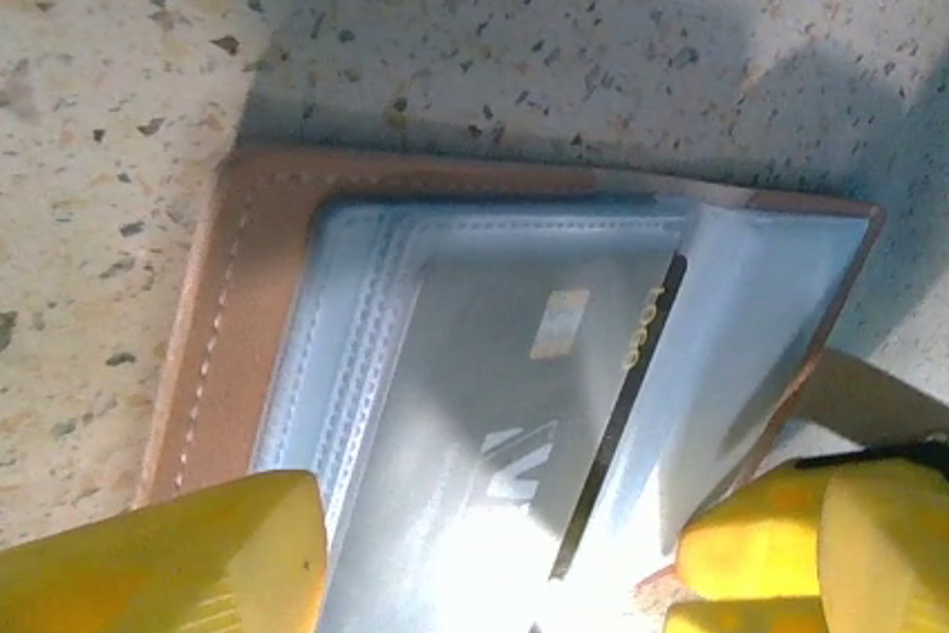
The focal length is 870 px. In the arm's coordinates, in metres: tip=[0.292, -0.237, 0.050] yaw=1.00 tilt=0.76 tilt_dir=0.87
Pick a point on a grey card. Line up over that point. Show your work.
Grey card: at (502, 381)
Spot straight below the gripper: (417, 384)
Error right in the picture ~ 0.014 m
Error up in the picture ~ -0.009 m
Picture right, in the arm's axes = (cos(yaw), sin(yaw)) = (cos(1.00), sin(1.00)) = (0.540, 0.841)
Picture up, in the arm's axes = (-sin(yaw), cos(yaw)) = (-0.841, 0.540)
Move = error right * picture right + error up * picture up = 0.014 * (0.540, 0.841) + (-0.009) * (-0.841, 0.540) = (0.015, 0.007) m
New position = tip + move = (0.292, -0.237) + (0.015, 0.007) = (0.307, -0.230) m
Distance to move = sqrt(0.015**2 + 0.007**2) = 0.017 m
Lined up to begin with (within 0.02 m)? 0.017 < 0.02, so yes
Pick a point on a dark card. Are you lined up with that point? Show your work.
Dark card: at (609, 423)
Spot straight below the gripper: (417, 384)
Error right in the picture ~ 0.036 m
Error up in the picture ~ -0.034 m
Picture right, in the arm's axes = (cos(yaw), sin(yaw)) = (cos(1.00), sin(1.00)) = (0.540, 0.841)
Picture up, in the arm's axes = (-sin(yaw), cos(yaw)) = (-0.841, 0.540)
Move = error right * picture right + error up * picture up = 0.036 * (0.540, 0.841) + (-0.034) * (-0.841, 0.540) = (0.048, 0.012) m
New position = tip + move = (0.292, -0.237) + (0.048, 0.012) = (0.340, -0.225) m
Distance to move = sqrt(0.048**2 + 0.012**2) = 0.049 m
Lined up (within 0.02 m)? 0.049 >= 0.02, so no
